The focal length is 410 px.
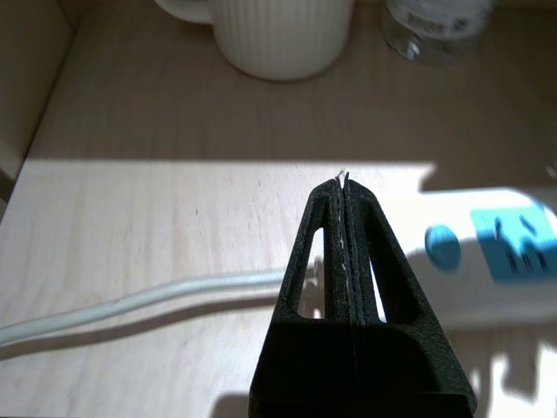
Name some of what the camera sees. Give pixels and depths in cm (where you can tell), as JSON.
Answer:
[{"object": "pale cord", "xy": [92, 313]}, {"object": "strip", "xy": [505, 284], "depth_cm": 18.2}]

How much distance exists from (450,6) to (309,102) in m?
0.103

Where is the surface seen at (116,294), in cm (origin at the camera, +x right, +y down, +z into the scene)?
(-8.1, 4.3, 20.9)

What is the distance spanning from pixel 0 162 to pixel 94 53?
106mm

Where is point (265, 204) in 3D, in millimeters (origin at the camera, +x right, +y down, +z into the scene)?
(-7, -2, 235)

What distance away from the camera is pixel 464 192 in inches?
9.42

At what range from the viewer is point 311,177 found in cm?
24.4

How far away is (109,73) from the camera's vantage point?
0.284 meters

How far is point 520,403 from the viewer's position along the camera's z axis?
0.179 m

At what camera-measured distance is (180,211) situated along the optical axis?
0.763ft

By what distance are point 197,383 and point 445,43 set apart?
0.256 meters

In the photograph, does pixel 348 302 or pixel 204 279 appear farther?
pixel 204 279

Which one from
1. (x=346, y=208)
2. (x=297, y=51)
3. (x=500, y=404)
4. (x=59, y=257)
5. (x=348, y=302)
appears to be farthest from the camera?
(x=297, y=51)

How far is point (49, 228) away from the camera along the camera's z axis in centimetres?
22.7

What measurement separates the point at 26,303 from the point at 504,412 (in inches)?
9.12

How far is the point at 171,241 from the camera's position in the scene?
224mm

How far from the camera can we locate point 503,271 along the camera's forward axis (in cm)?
18.4

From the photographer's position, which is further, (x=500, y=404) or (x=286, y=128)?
(x=286, y=128)
